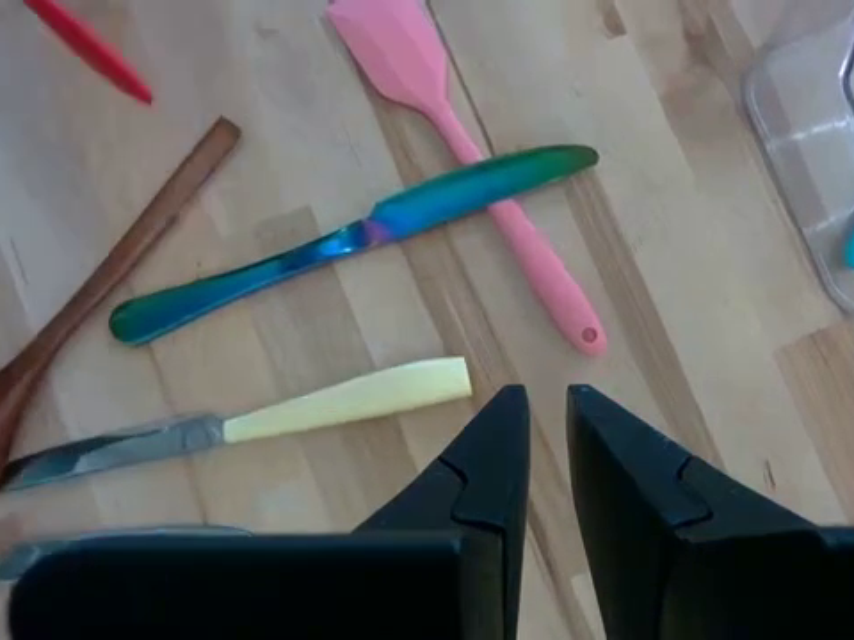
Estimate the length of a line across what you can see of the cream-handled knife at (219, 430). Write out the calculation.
True size: about 20.5 cm
Edges: (1, 482), (467, 373)
Size in pixels = sqrt((467 - 1)^2 + (482 - 373)^2) = 479 px
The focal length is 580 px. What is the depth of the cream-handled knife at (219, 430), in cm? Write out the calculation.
Depth = focal length * true size / size in pixels = 580 * 20.5 / 479 = 24.8 cm
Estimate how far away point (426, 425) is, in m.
0.26
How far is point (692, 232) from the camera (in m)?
0.28
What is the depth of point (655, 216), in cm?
27.8
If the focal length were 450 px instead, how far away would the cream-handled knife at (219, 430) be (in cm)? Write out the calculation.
Depth = focal length * true size / size in pixels = 450 * 20.5 / 479 = 19.3 cm
